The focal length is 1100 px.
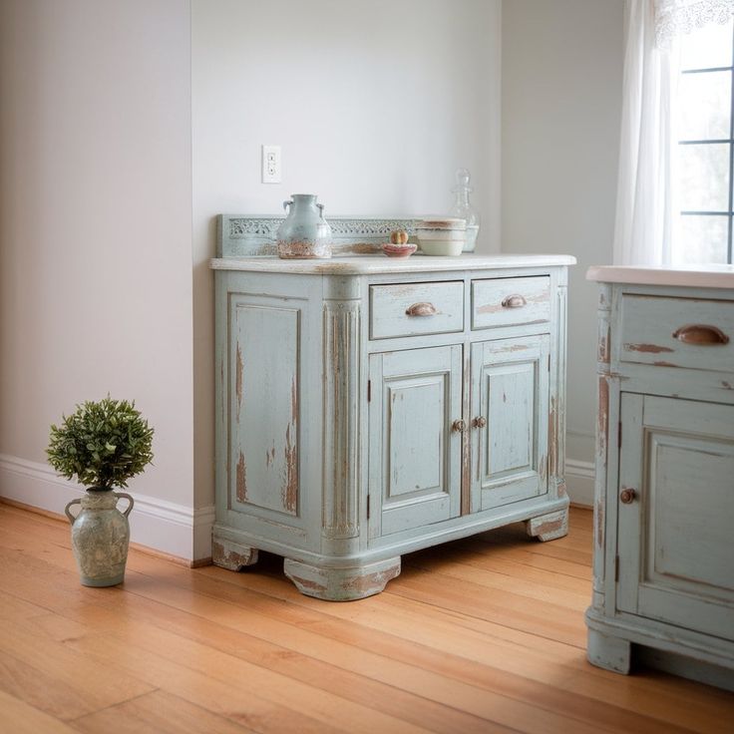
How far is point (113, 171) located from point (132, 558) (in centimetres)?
119

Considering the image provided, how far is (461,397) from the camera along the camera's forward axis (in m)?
3.21

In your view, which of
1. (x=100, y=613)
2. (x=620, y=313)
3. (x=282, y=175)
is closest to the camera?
(x=620, y=313)

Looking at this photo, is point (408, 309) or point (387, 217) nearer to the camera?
point (408, 309)

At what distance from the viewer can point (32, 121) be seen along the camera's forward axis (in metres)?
3.74

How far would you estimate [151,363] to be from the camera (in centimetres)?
333

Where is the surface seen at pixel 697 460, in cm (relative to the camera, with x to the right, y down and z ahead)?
(68, 19, 227)

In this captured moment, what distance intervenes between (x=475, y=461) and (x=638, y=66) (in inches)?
56.4

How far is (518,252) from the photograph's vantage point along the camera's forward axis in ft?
13.6

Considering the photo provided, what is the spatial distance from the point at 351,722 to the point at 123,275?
1746 mm

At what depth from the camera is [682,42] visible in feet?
11.8

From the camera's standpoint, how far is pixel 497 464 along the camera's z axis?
3355mm

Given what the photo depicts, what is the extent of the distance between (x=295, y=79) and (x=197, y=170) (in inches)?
18.4

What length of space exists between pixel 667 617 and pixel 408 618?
27.8 inches

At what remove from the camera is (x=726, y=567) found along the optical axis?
223 cm

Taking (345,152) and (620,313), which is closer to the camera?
(620,313)

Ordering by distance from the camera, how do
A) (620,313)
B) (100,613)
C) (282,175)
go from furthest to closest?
(282,175), (100,613), (620,313)

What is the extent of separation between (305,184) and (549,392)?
1006 mm

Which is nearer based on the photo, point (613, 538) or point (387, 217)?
point (613, 538)

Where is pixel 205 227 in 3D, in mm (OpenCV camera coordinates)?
(-462, -399, 3162)

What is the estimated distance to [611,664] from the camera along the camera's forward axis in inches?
95.5

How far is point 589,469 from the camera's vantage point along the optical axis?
3990 mm

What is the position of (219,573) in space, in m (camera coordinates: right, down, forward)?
(-0.42, 0.59, 3.16)
